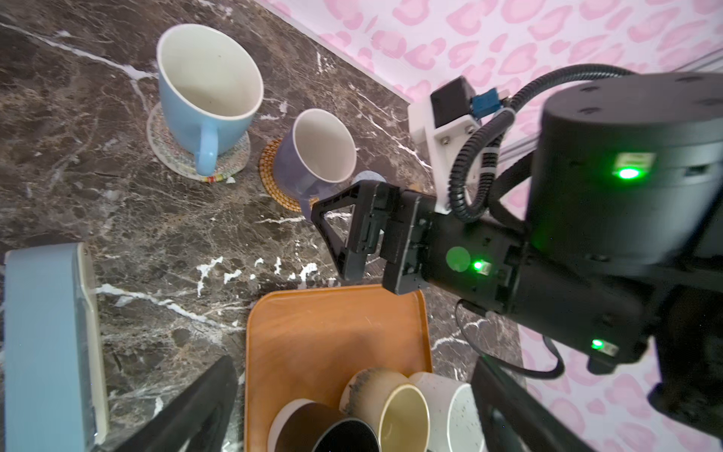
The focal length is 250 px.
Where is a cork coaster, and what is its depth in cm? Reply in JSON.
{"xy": [282, 198], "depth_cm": 35.0}
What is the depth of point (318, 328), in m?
0.340
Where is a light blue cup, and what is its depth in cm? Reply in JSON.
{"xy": [209, 79], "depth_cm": 26.3}
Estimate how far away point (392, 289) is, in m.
0.168
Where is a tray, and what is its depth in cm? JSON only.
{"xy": [320, 335], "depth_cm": 34.0}
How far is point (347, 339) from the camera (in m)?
0.363
